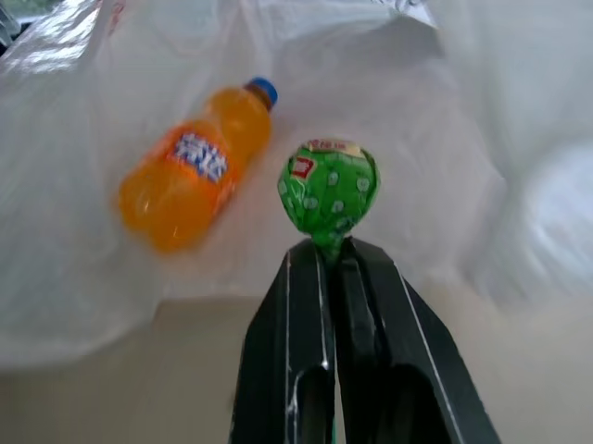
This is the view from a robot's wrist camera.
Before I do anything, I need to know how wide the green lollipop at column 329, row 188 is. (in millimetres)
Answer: 23 millimetres
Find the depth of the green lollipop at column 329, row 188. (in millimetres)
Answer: 82 millimetres
